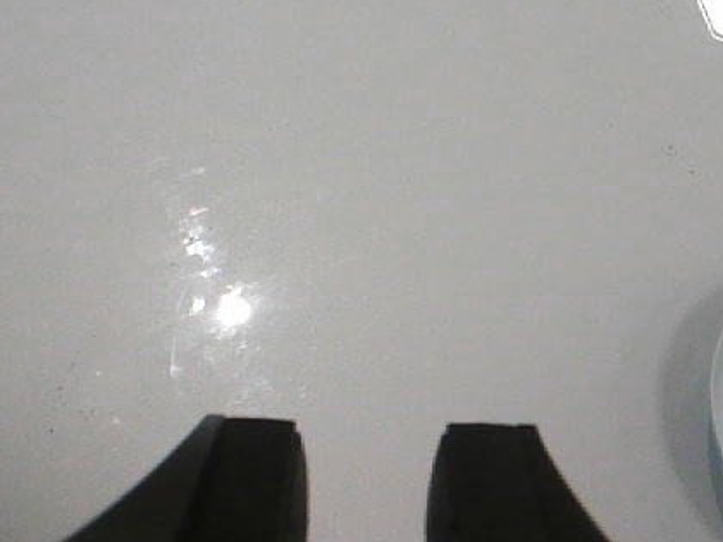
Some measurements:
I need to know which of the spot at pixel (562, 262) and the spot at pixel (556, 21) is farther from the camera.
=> The spot at pixel (556, 21)
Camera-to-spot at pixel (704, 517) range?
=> 37.5 centimetres
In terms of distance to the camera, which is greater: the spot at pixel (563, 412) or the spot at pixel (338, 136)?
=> The spot at pixel (338, 136)
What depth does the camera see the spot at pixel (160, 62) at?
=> 51.2 centimetres
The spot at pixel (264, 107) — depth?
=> 49.6 centimetres
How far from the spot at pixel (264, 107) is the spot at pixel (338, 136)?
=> 4.8 centimetres
